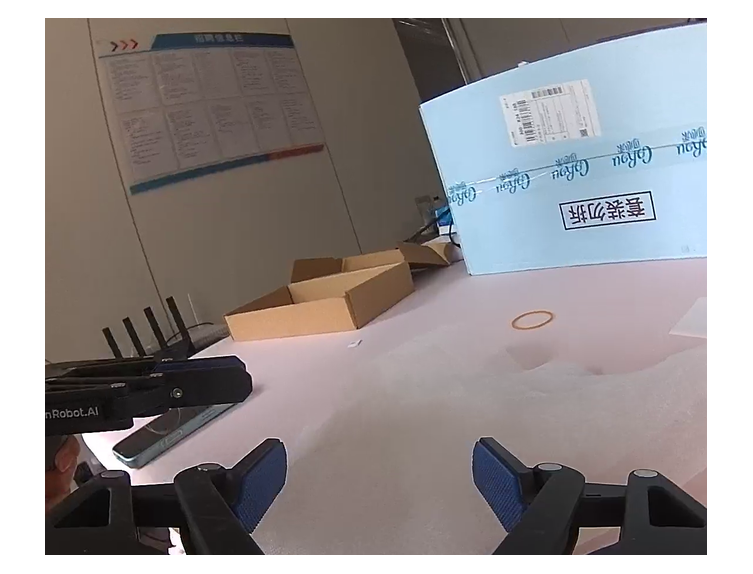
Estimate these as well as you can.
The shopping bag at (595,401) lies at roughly 0.242 m from the camera.
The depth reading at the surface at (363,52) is 2.792 m.
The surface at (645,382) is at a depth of 0.242 m.
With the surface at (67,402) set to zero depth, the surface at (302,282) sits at 0.669 m.
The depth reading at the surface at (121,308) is 1.515 m.
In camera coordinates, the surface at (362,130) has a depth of 2.706 m.
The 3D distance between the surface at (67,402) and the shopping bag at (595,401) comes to 0.288 m.
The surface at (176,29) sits 1.753 m from the camera.
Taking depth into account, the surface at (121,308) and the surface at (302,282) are 1.105 m apart.
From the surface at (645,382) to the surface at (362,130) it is 2.695 m.
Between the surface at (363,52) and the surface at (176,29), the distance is 1.409 m.
